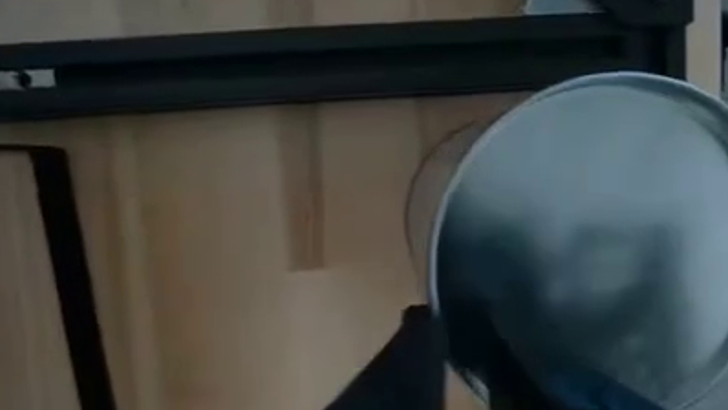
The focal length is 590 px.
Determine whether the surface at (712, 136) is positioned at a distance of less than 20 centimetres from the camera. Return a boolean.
True
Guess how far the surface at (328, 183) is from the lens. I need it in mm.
195 millimetres
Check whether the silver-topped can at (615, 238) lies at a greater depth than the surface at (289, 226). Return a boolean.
False
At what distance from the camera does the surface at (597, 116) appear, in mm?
104 millimetres
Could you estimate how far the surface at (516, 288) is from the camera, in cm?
10.6 centimetres
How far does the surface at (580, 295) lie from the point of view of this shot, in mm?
105 millimetres
